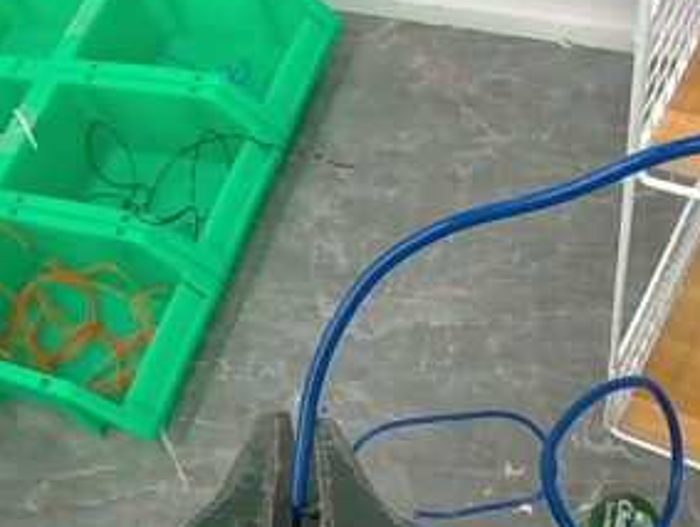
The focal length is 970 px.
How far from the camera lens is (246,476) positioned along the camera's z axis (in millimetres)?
116

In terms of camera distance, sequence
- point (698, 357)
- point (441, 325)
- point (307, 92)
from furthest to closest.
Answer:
1. point (307, 92)
2. point (441, 325)
3. point (698, 357)

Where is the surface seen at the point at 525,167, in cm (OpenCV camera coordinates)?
(12.1, -6.6, 68.4)

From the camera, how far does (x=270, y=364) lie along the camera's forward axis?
25.23 inches

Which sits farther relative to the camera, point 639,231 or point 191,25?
point 191,25

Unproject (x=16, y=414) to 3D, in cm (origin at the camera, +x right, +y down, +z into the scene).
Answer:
(-23.4, 10.6, 66.3)

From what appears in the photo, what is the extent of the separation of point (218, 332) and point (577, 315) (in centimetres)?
23.9

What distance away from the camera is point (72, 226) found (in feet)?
2.094

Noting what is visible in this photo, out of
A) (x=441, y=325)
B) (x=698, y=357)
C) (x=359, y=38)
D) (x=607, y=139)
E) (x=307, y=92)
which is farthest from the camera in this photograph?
(x=359, y=38)

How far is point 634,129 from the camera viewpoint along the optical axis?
354 mm

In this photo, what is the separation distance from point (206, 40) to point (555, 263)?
36.1cm

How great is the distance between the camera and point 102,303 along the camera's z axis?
685mm

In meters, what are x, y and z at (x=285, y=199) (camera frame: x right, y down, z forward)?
(-0.048, -0.046, 0.714)

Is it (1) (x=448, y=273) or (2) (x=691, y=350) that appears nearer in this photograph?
(2) (x=691, y=350)

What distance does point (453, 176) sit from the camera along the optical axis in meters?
0.692

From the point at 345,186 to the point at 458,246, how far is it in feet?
0.332

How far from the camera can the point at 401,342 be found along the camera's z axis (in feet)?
2.066

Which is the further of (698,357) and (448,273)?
(448,273)

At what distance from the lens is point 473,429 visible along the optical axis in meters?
0.587

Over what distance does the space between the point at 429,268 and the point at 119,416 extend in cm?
22.5

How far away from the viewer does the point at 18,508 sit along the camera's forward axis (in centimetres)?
62.2

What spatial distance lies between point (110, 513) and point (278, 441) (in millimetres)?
515

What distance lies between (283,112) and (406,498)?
295 millimetres
